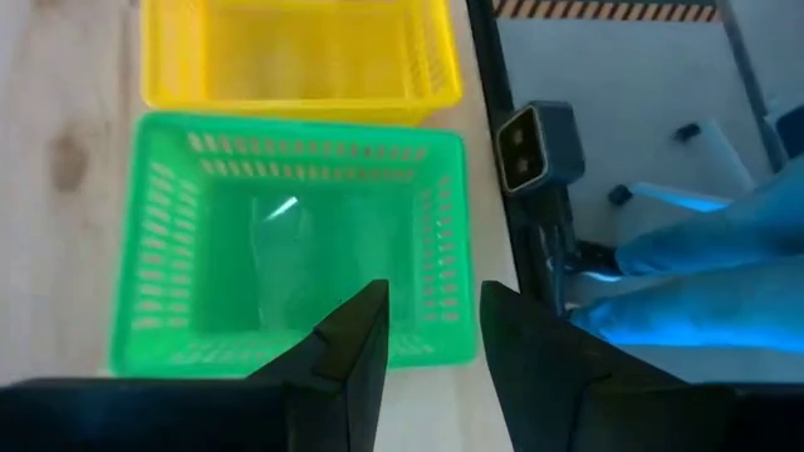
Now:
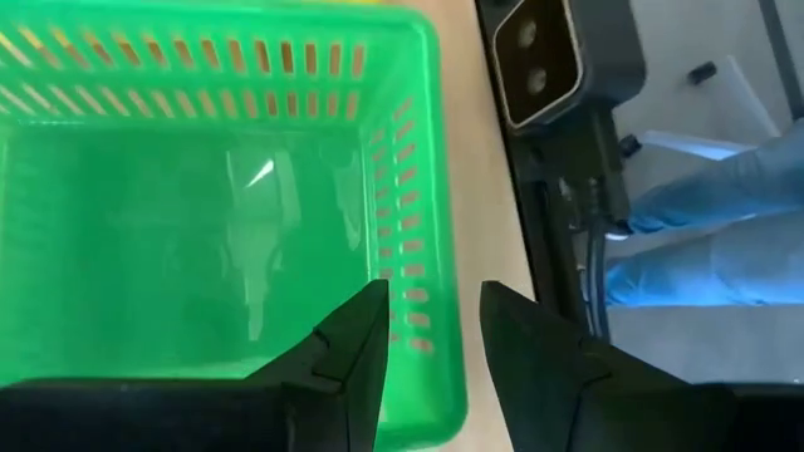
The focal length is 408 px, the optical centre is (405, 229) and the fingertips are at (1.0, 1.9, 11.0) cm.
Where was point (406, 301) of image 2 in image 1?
[443, 292]
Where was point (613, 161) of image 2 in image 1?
[567, 217]
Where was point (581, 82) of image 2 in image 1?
[546, 171]
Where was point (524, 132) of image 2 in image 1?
[515, 195]
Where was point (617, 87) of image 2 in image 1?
[568, 174]
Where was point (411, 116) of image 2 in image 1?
[449, 187]
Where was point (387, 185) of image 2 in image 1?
[432, 225]
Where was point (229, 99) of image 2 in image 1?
[337, 170]
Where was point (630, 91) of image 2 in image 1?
[575, 176]
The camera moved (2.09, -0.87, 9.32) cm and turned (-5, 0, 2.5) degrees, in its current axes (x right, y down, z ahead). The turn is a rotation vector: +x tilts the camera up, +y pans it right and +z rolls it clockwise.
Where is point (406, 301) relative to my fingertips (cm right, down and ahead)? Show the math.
Match in image 1: (443, 292)
Lens distortion: small
Corrected for the turn = (443, 292) rotated by (5, 0, -2.5) degrees = (445, 254)
Disparity in y = 254 - 301 = -47 px
Pixels from centre = 254 - 229 = 25 px
Depth = (focal length * move down - pixels from centre * move ahead) / disparity = (408 * (-0.87) - 25 * 9.32) / (-47) = (-354.96 - 233) / (-47) = -587.96 / (-47) = 12.5 cm
Right of the camera = (x - centre x) * depth / focal length = (406 - 405) * 12.5 / 408 = 0.0 cm
Down from the camera = (y - centre y) * depth / focal length = (301 - 229) * 12.5 / 408 = 2.2 cm
Offset = (right, down, depth) - fingertips = (0.0, 2.2, 12.5) - (1.0, 1.9, 11.0) = (-1.0, 0.3, 1.5) cm
Between the fingers? maybe
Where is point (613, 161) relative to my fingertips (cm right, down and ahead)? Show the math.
Match in image 1: (567, 217)
Lens distortion: small
Corrected for the turn = (567, 217) rotated by (5, 0, -2.5) degrees = (567, 174)
Disparity in x = 567 - 613 = -46 px
Pixels from centre = 567 - 405 = 162 px
Depth = (focal length * move right - pixels from centre * move ahead) / disparity = (408 * 2.09 - 162 * 9.32) / (-46) = (852.72 - 1509.84) / (-46) = -657.12 / (-46) = 14.3 cm
Right of the camera = (x - centre x) * depth / focal length = (613 - 405) * 14.3 / 408 = 7.3 cm
Down from the camera = (y - centre y) * depth / focal length = (161 - 229) * 14.3 / 408 = -2.4 cm
Offset = (right, down, depth) - fingertips = (7.3, -2.4, 14.3) - (1.0, 1.9, 11.0) = (6.3, -4.3, 3.3) cm
Between the fingers? no
